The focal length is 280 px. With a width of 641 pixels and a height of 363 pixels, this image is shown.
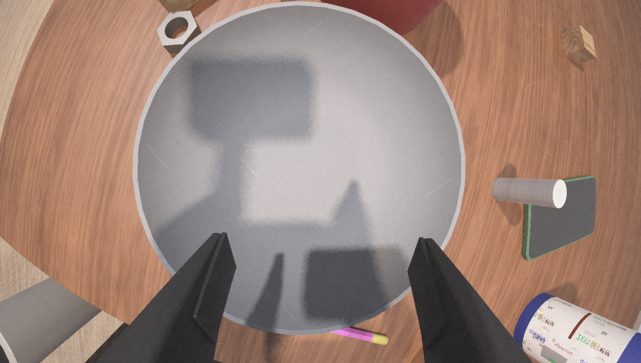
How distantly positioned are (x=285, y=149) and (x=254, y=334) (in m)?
0.128

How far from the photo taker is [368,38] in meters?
0.140

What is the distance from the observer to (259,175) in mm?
164

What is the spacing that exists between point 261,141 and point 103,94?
0.414 feet

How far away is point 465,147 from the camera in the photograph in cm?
18.8

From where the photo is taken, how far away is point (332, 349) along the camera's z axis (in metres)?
0.178

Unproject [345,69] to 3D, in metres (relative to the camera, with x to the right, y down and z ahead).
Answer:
(0.015, -0.067, 0.158)

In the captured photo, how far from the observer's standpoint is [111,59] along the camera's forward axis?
0.150 m

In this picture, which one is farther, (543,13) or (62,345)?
(62,345)

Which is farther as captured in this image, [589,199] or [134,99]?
[589,199]

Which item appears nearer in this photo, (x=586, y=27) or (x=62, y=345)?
(x=586, y=27)

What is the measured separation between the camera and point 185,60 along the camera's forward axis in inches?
4.79

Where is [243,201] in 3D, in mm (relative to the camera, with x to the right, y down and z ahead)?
(-46, 12, 163)

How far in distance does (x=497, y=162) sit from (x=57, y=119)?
350mm

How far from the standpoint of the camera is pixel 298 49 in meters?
0.150

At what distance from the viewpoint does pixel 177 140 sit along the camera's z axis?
0.139 meters

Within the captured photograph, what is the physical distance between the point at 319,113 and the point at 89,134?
16.6 centimetres
